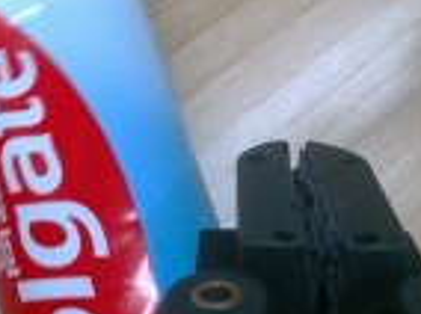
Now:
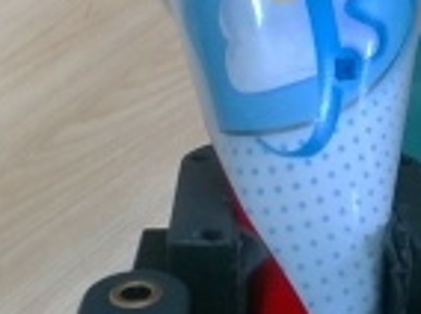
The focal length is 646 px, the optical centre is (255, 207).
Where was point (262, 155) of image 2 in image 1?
moved
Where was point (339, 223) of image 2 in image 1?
moved
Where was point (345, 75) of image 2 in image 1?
moved
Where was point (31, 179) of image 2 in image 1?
out of view
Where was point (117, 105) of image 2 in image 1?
out of view
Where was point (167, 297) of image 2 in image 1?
on the gripper
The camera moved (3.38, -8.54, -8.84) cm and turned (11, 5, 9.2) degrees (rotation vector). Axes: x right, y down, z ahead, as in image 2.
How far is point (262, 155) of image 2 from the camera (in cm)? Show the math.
Same point in image 1: it moved, so can't triangulate
Depth by eye ~ 8.4 cm
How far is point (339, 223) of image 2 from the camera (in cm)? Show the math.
Same point in image 1: it moved, so can't triangulate
Depth by eye ~ 8.5 cm
